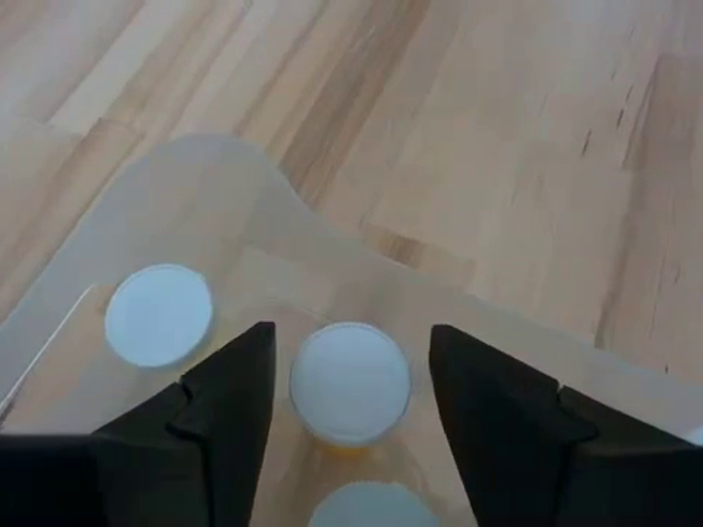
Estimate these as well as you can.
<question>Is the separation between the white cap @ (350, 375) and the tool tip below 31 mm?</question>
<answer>Yep</answer>
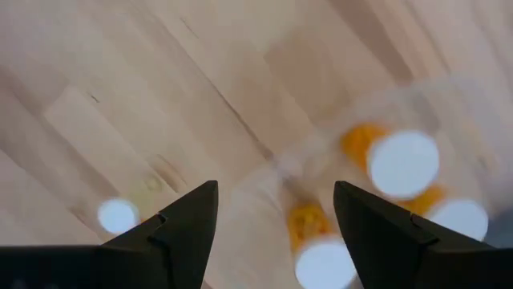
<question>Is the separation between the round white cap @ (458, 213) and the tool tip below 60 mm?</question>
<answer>Nope</answer>
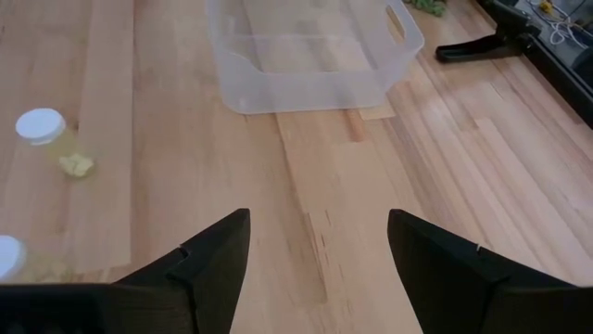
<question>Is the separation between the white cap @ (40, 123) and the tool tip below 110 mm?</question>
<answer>Nope</answer>
